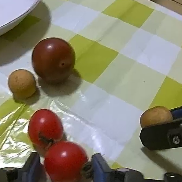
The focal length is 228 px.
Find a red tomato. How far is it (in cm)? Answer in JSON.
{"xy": [65, 161], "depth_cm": 13.6}
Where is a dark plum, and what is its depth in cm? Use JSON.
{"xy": [53, 60], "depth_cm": 19.2}
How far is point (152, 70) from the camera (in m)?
0.222
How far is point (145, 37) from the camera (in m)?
0.252
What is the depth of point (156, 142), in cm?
14.2
